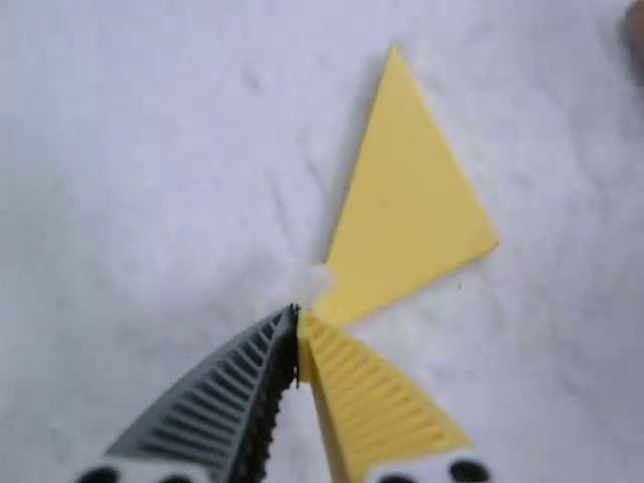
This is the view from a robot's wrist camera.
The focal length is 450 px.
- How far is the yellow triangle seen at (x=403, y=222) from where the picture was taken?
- 14 cm
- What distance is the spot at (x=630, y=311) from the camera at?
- 14 cm
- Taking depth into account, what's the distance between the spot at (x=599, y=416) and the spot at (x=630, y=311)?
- 3 cm
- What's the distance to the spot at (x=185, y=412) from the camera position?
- 9 cm
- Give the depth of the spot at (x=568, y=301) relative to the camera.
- 14 cm
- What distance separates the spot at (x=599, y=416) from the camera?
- 14 cm
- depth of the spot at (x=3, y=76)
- 16 cm
